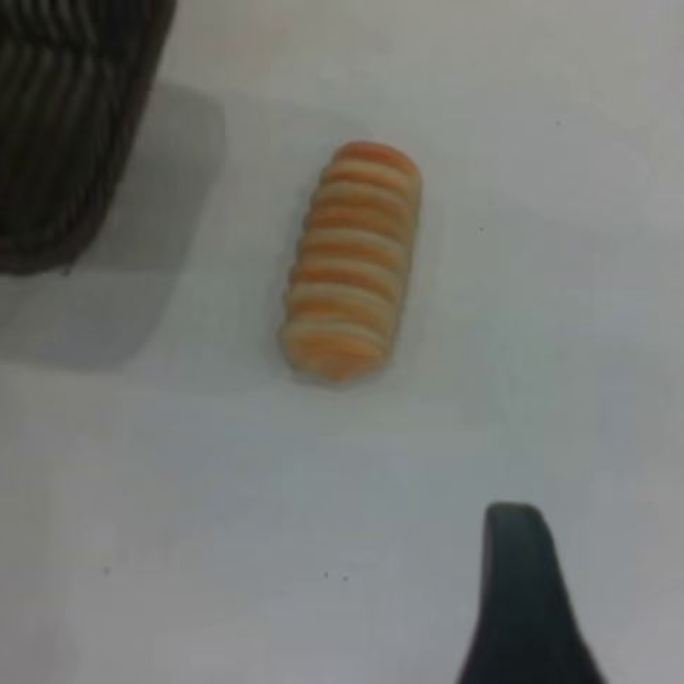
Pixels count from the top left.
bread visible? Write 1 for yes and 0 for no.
1

